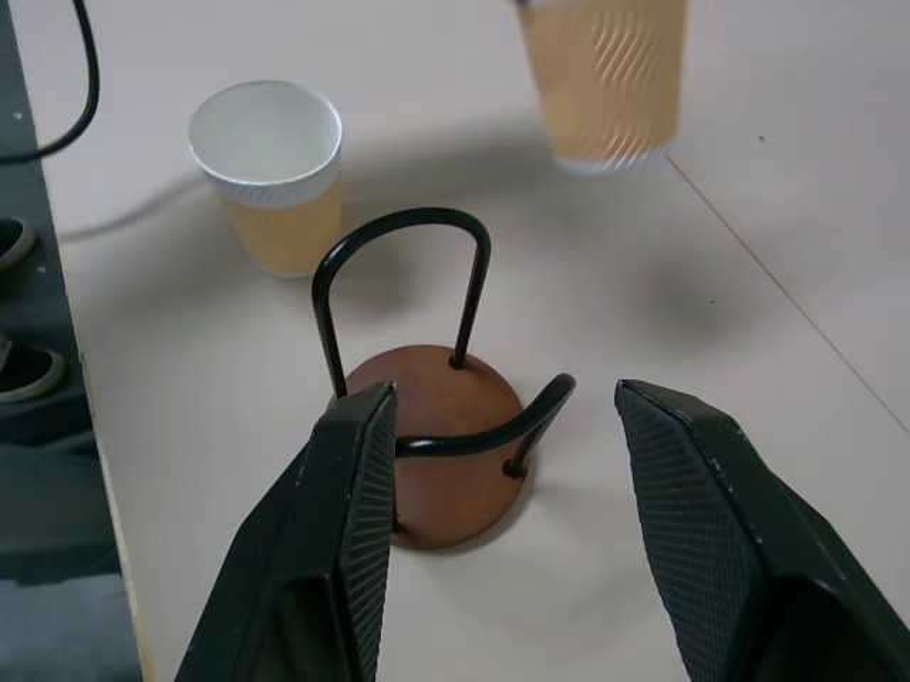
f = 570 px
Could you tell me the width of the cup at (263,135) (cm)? 6 cm
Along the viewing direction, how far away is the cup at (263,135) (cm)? 30 cm
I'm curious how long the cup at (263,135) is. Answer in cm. 10 cm
